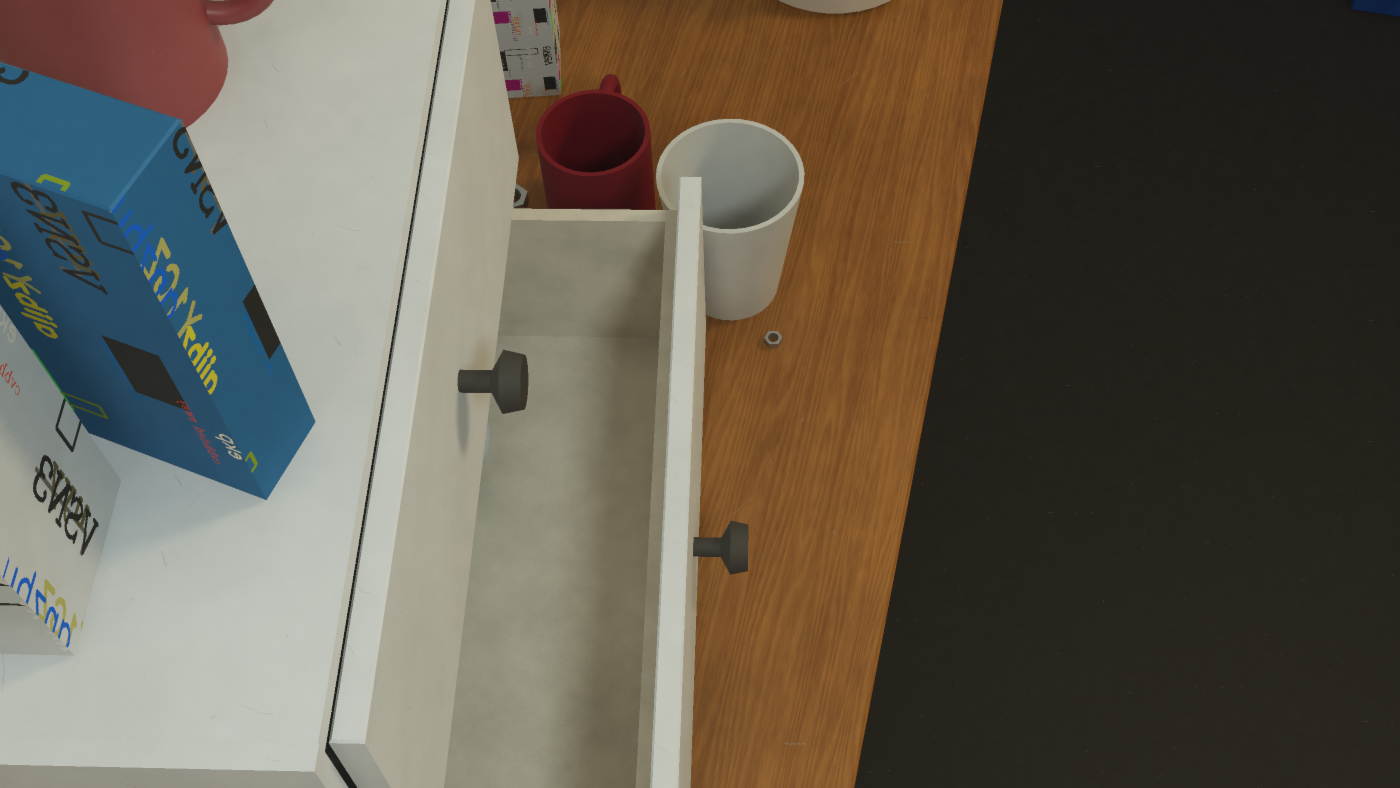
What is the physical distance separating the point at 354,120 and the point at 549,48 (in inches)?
16.35

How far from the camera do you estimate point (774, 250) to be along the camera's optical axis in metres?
0.918

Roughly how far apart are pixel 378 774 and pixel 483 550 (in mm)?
342

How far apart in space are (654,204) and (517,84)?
144 millimetres

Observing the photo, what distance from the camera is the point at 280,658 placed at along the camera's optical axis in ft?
1.705

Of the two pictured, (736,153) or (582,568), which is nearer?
(582,568)

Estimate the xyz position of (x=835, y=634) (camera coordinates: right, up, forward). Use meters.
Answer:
(0.075, -0.133, 0.864)

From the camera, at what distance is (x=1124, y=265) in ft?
6.609

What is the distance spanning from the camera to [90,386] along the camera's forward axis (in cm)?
52.7

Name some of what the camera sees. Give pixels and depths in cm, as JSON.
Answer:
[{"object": "cup", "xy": [737, 198], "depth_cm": 97.3}]

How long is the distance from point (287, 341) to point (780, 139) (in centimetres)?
40.9

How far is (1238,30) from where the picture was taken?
223.0 centimetres

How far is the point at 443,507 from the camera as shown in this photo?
64.3 cm

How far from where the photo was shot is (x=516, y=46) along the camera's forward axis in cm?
103.8

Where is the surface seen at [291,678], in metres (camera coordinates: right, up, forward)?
(-0.135, -0.094, 0.516)

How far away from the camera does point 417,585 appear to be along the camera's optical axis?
23.41 inches

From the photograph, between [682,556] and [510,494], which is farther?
[510,494]

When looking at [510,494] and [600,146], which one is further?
[600,146]
